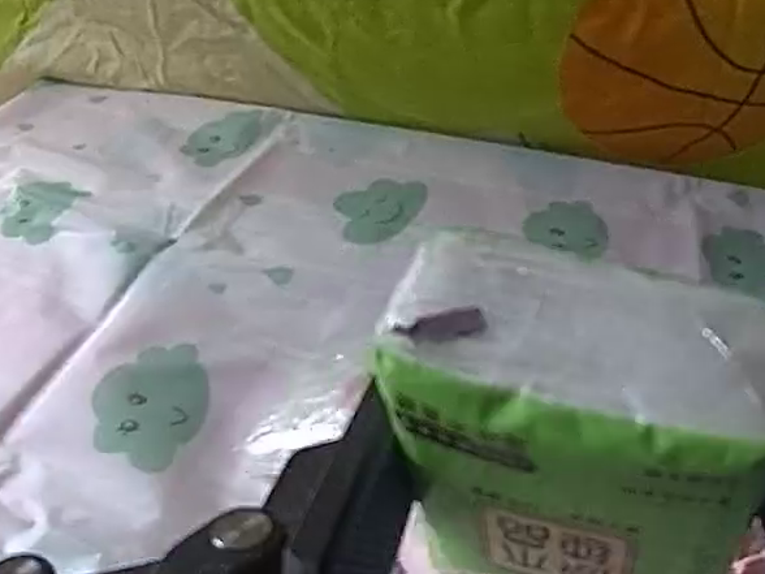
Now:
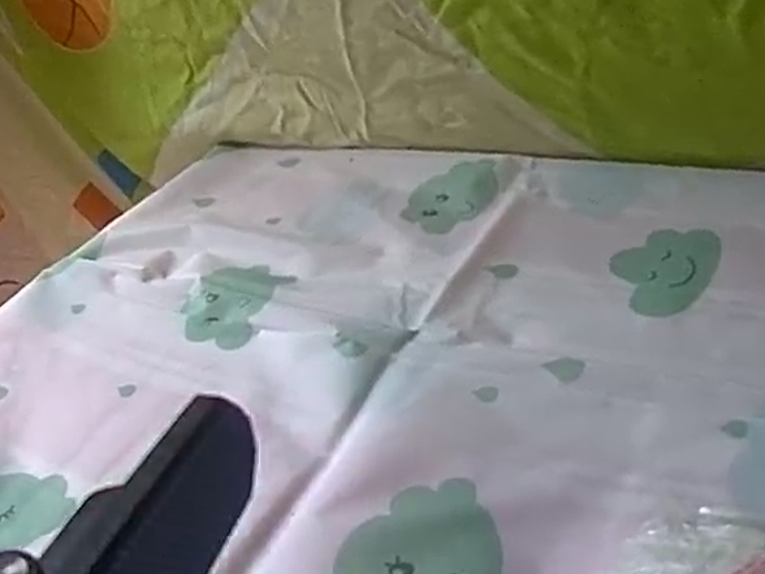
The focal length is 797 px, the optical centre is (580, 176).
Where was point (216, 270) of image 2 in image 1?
[29, 182]
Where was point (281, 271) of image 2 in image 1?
[80, 187]
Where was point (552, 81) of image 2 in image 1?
[309, 49]
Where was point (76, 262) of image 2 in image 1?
out of view
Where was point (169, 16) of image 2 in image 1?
out of view
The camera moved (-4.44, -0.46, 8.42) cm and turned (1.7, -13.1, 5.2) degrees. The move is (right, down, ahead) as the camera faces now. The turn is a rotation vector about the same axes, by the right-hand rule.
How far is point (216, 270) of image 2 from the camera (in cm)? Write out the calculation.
Match in image 1: (29, 182)
Lens distortion: too large to triangulate
Estimated depth ≈ 33.8 cm
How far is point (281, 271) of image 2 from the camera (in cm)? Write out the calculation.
Match in image 1: (80, 187)
Lens distortion: too large to triangulate
Estimated depth ≈ 33.5 cm
